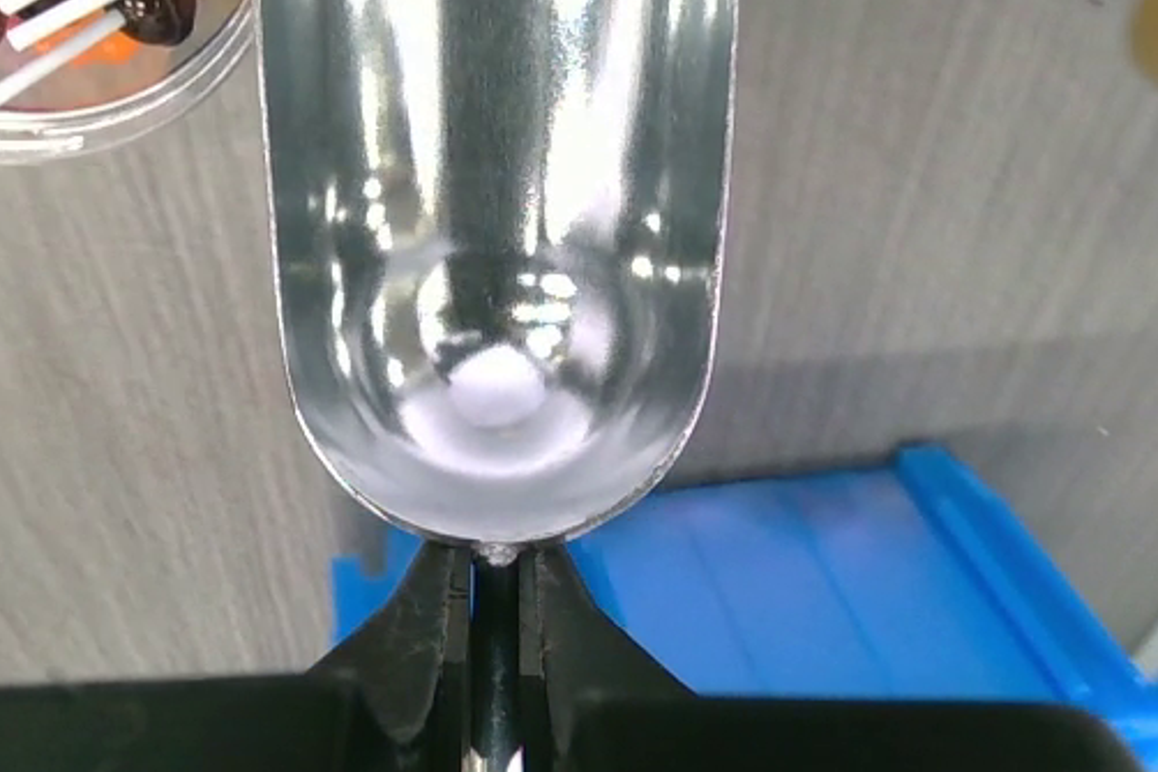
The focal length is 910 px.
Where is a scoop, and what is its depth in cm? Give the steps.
Position in the image: (499, 63)
Edges: (275, 221), (720, 221)
Size in pixels = 720 − 275 = 445 px
Real size ≈ 5.9 cm
Depth = focal length × real size / size in pixels = 910 × 5.9 / 445 = 12.1 cm
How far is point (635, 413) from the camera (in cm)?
12.6
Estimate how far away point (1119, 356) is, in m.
0.304
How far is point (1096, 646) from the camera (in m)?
0.249
